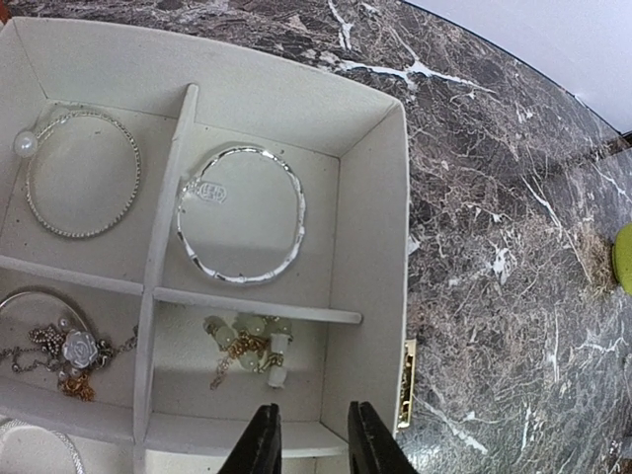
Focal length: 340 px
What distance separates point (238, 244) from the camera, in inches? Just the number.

5.9

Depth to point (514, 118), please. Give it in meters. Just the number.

0.279

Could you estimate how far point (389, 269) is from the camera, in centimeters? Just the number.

11.9

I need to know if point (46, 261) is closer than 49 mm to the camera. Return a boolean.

False

